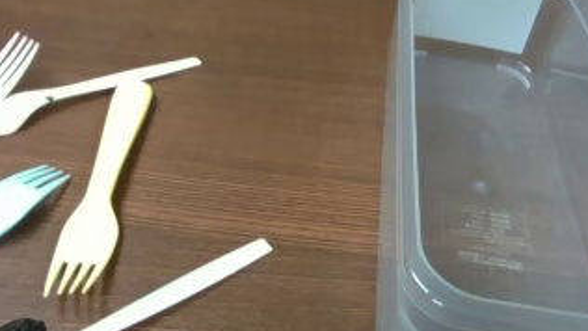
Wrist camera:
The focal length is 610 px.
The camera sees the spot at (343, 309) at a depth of 28 cm.
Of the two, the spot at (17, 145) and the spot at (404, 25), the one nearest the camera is the spot at (404, 25).
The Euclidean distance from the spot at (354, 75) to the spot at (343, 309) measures 19 cm.
